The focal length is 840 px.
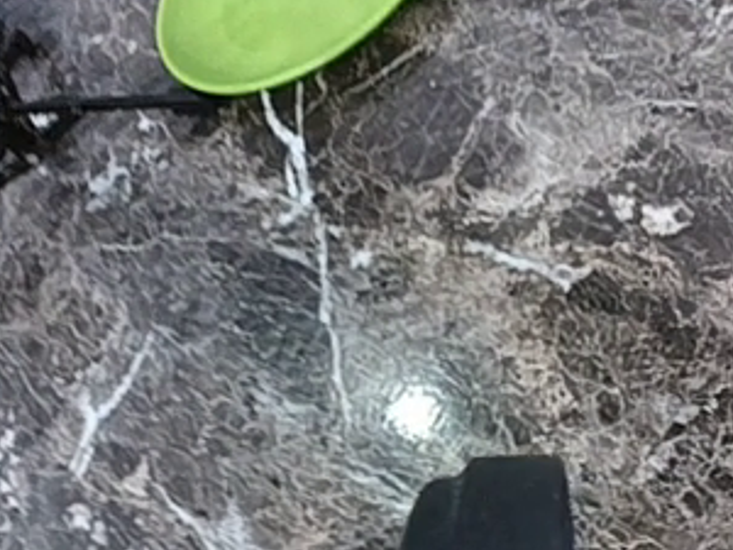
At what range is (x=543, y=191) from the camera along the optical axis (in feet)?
0.93

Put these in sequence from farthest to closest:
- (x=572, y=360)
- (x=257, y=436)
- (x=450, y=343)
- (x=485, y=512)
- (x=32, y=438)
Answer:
(x=32, y=438) > (x=257, y=436) > (x=450, y=343) > (x=572, y=360) > (x=485, y=512)

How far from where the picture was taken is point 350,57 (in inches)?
13.76

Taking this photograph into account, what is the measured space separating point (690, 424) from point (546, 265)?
7.2cm

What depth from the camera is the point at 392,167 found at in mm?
316

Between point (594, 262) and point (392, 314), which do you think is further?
point (392, 314)

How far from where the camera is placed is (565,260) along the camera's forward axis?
0.27 metres

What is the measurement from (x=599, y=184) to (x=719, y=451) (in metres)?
0.10

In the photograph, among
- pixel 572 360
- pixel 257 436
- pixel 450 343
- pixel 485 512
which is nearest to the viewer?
pixel 485 512

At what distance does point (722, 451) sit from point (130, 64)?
0.34 metres

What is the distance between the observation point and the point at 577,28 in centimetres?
30.1

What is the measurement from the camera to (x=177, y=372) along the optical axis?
1.079 feet

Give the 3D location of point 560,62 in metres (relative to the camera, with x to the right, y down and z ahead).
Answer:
(0.071, -0.080, 0.299)

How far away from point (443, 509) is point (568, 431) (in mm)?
174

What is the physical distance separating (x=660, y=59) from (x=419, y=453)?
0.531 ft

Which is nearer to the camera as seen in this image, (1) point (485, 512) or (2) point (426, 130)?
(1) point (485, 512)

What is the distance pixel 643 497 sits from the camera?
229mm

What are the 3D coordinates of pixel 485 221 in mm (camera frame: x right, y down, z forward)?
(41, -19, 289)

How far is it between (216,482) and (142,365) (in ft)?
0.22

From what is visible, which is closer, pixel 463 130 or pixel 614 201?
pixel 614 201

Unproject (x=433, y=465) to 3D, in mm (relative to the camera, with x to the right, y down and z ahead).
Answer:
(21, 61, 264)

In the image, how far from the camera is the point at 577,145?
28.3 cm

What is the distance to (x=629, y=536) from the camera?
227 millimetres
